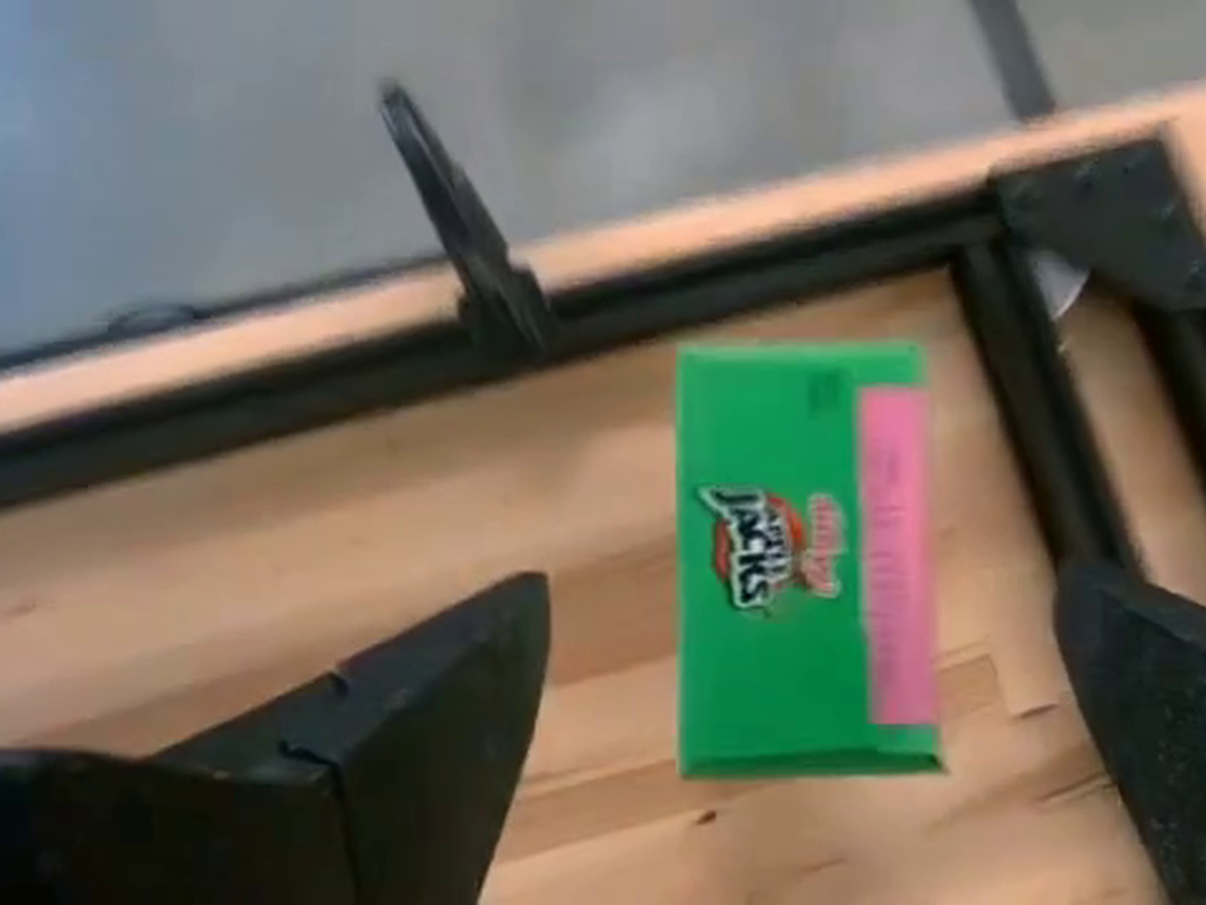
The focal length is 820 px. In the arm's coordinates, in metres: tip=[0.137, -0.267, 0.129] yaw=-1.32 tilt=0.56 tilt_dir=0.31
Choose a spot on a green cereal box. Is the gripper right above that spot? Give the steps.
Green cereal box: at (802, 416)
Going straight down, the gripper lands at: (800, 596)
Gap right in the image ≈ 0.001 m
Gap up in the image ≈ 0.029 m
Image right, in the arm's axes = (cos(yaw), sin(yaw)) = (cos(-1.32), sin(-1.32)) = (0.248, -0.969)
Image up, in the arm's axes = (-sin(yaw), cos(yaw)) = (0.969, 0.248)
Move = gap right × image right + gap up × image up = 0.001 × (0.248, -0.969) + 0.029 × (0.969, 0.248) = (0.028, 0.006) m
Goal = tip + move = (0.137, -0.267) + (0.028, 0.006) = (0.165, -0.261) m
Length of the move = √(0.028² + 0.006²) = 0.029 m
Lined up (within 0.02 m)? 0.029 ≥ 0.02, so no
